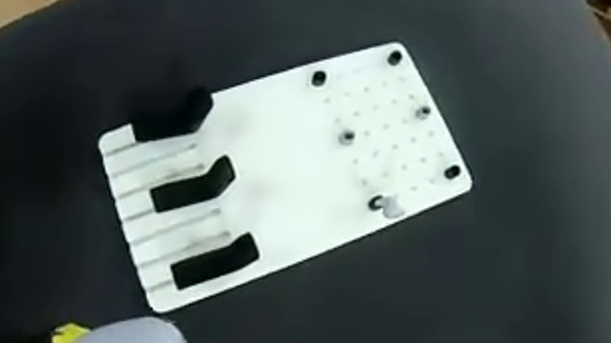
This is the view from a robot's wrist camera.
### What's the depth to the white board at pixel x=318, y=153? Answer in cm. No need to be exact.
Roughly 34 cm.

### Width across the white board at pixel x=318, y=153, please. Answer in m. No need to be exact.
Roughly 0.16 m.

